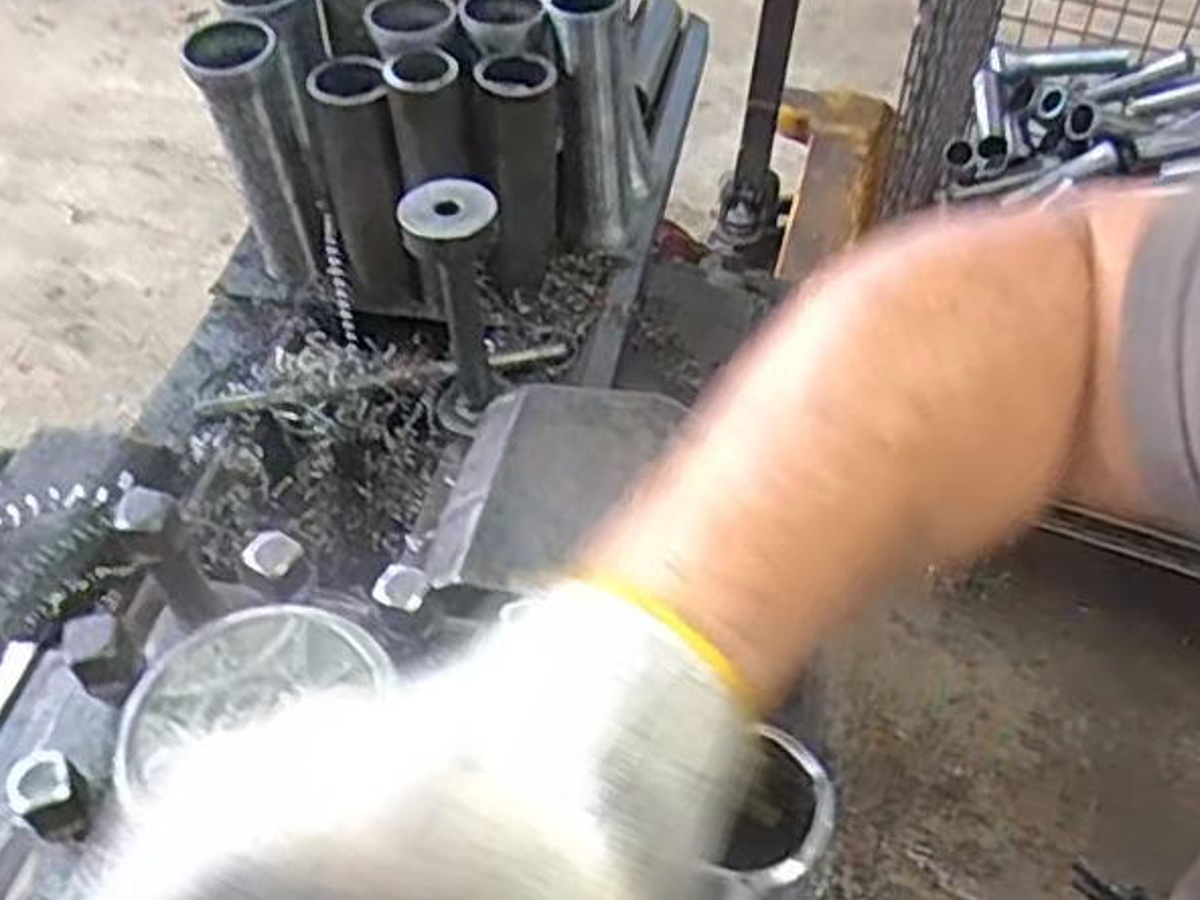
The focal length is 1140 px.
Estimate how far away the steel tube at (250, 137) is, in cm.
78.9
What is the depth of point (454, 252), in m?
0.67
